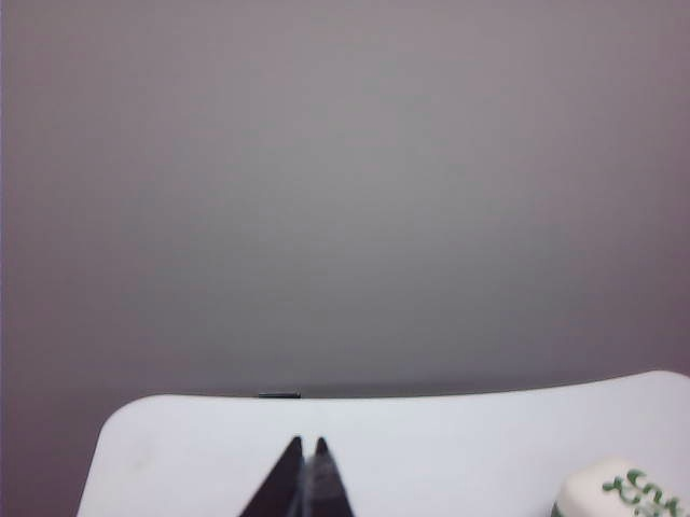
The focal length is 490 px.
The side of the gripper that the block @ 622,493 is on is the right.
The forward distance from the fingertips along the gripper's pointing direction to the block @ 622,493 is 17.5 cm.
From the wrist cam's viewpoint, getting the tool on the block @ 622,493 means going down.
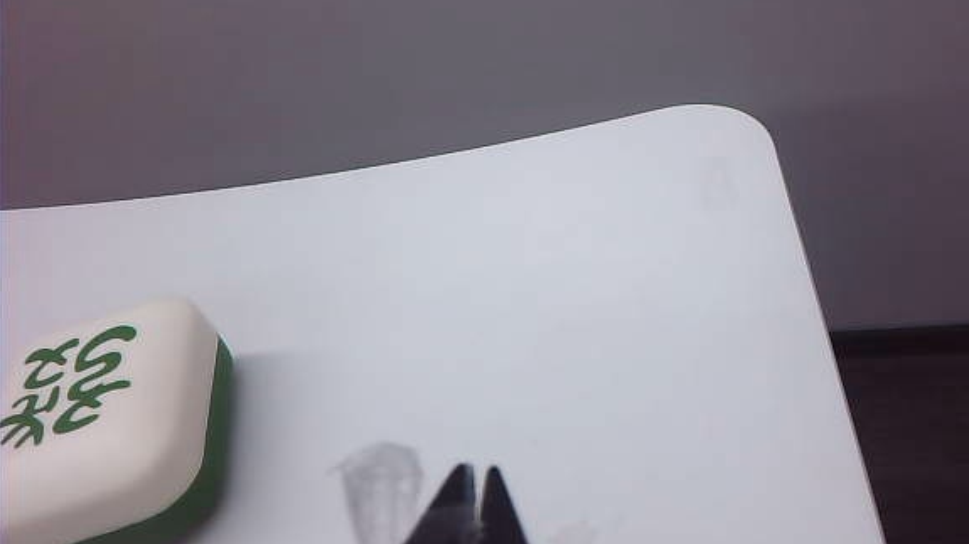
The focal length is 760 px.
The side of the gripper that the mahjong @ 103,455 is on is the left.
The forward distance from the fingertips along the gripper's pointing direction to the mahjong @ 103,455 is 12.3 cm.
